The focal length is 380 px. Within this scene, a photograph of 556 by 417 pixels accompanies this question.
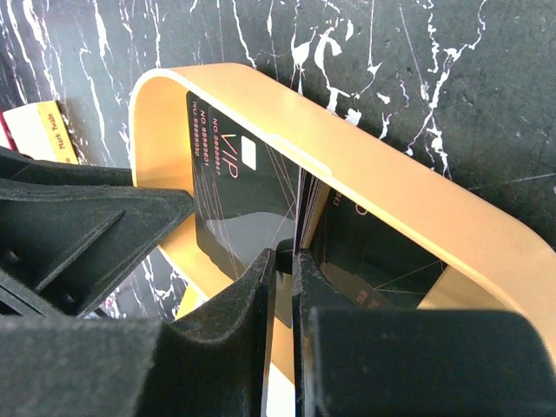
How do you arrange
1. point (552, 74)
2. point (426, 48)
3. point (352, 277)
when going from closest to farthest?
point (552, 74)
point (426, 48)
point (352, 277)

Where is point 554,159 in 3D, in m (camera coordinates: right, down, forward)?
(0.078, -0.014, 0.100)

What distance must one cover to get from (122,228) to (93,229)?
0.041ft

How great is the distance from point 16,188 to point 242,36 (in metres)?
0.113

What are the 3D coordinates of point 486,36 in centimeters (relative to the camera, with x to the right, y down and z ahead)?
(5.9, -4.8, 10.2)

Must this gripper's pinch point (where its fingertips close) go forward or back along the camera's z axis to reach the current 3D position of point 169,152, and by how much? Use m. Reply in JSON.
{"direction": "forward", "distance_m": 0.039}

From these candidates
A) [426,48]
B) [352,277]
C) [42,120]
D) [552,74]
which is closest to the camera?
[552,74]

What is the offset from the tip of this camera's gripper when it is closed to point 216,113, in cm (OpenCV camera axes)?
(-2.7, -5.7, 0.2)

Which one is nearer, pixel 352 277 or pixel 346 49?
pixel 346 49

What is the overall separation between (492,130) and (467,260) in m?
0.048

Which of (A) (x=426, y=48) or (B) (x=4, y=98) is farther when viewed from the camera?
(B) (x=4, y=98)

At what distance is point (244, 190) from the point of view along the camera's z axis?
162 millimetres

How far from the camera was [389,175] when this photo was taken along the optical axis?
0.357ft

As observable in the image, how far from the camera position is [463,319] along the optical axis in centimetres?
3.2

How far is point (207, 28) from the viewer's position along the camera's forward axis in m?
0.183

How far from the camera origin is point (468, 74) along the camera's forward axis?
0.108 meters

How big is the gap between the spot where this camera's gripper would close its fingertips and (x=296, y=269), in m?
0.033

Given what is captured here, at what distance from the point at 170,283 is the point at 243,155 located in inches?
8.29

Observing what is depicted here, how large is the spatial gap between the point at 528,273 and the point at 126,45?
248mm

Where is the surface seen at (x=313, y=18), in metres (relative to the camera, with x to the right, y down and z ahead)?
(0.013, -0.071, 0.140)

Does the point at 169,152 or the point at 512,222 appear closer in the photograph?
the point at 512,222

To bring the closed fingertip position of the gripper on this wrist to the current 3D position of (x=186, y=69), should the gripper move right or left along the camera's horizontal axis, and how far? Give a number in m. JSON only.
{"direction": "left", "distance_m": 0.036}

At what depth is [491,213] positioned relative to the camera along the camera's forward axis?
0.342 feet

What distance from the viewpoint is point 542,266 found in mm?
93

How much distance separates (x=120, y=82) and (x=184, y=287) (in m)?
0.160

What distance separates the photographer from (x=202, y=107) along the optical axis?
155 millimetres

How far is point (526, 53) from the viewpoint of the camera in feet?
0.316
